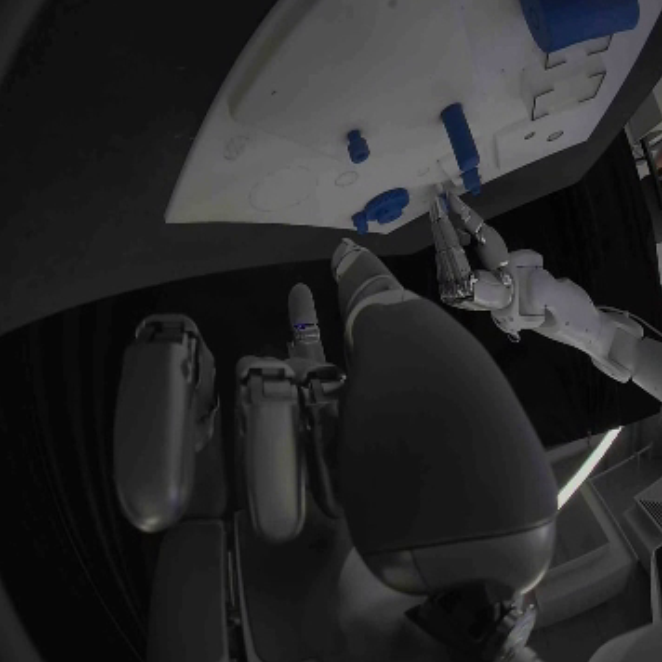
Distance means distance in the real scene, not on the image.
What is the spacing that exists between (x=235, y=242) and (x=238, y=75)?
196mm

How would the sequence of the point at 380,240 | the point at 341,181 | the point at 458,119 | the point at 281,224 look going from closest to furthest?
1. the point at 458,119
2. the point at 341,181
3. the point at 281,224
4. the point at 380,240

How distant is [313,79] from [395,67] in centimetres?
4.3

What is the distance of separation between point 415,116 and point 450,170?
14.4cm

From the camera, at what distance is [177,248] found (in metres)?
0.228

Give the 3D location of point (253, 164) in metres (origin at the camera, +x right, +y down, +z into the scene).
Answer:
(-0.057, -0.094, 0.160)

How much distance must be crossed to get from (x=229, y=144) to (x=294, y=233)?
7.52 inches

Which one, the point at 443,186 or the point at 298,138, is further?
the point at 443,186

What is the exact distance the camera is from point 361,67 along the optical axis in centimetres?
9.5

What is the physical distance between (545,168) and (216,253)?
560 millimetres

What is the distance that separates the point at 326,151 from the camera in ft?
0.508

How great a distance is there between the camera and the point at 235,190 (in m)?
0.179

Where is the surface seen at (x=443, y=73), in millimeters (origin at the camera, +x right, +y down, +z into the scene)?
(60, -120, 105)

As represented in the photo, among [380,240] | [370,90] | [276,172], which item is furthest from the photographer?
[380,240]

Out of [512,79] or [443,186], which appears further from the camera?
[443,186]

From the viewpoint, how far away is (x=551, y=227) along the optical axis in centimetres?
95.2

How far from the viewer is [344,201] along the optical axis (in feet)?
0.894

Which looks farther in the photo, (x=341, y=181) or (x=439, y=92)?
(x=341, y=181)

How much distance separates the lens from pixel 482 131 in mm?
187

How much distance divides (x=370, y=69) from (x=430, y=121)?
7.4 centimetres

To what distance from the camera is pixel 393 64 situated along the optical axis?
0.315ft

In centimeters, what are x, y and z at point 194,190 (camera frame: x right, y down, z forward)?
(-10.0, -8.0, 15.7)

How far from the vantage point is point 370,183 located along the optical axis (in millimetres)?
250
